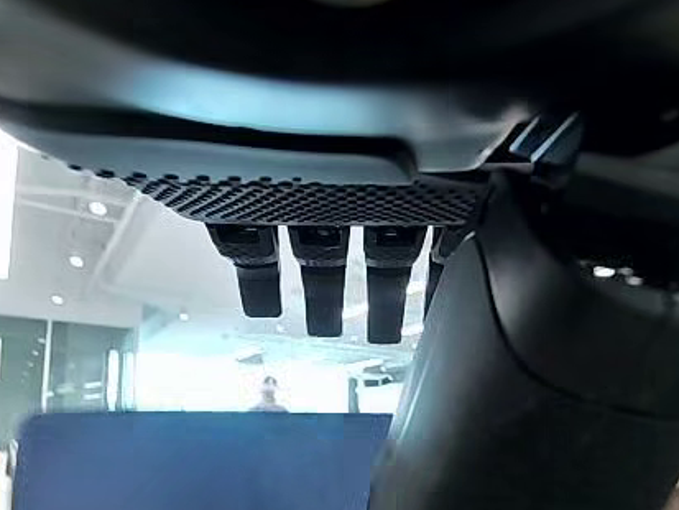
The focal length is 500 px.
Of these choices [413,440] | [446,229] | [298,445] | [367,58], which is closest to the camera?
[367,58]

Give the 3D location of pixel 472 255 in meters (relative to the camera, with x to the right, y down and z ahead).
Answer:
(0.018, 0.000, 0.068)

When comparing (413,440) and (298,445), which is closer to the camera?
(413,440)

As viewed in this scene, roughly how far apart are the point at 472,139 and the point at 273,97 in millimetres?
24

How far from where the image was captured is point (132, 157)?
2.81 inches

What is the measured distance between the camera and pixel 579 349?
58 millimetres

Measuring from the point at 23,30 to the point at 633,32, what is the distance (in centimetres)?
5.8

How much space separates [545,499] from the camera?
0.06m

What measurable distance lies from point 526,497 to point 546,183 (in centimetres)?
4.2

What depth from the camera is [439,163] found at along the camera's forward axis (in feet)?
0.22

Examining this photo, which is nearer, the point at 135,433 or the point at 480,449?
the point at 480,449

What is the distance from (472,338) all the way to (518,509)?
0.03 m

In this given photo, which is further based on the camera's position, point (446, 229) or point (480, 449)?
point (446, 229)

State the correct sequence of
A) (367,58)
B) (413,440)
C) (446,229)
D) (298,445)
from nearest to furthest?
(367,58) < (413,440) < (446,229) < (298,445)

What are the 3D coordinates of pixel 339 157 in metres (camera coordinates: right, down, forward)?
(0.000, -0.012, 0.068)

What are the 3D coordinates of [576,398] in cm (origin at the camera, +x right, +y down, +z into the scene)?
(3.0, 1.8, 6.0)

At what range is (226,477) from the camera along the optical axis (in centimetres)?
12.6

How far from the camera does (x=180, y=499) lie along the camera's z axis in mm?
120

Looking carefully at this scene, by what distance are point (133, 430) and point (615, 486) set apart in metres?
0.10

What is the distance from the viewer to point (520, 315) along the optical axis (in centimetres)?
6.1

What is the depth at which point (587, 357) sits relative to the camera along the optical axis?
2.28 inches

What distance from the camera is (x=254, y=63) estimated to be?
56mm
